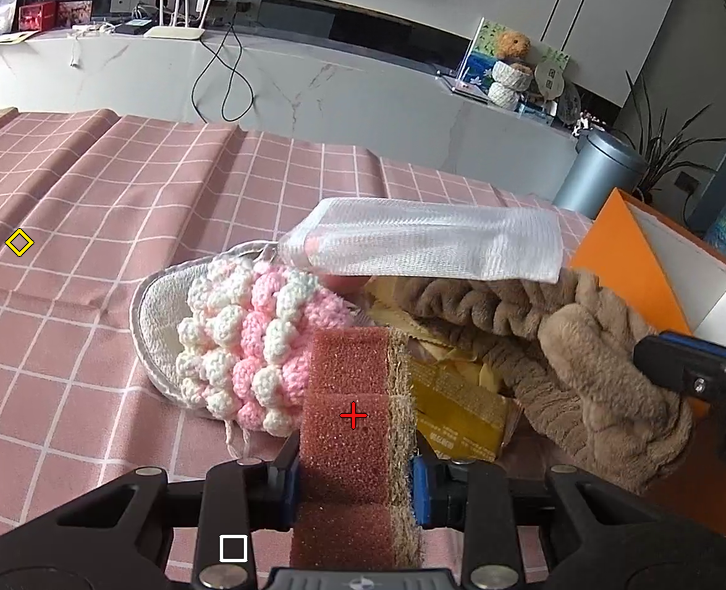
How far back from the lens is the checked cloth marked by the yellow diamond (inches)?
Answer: Roughly 11.7 in.
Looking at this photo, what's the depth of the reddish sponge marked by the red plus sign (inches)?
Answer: Roughly 4.9 in.
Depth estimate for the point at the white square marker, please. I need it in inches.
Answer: Roughly 2.5 in.
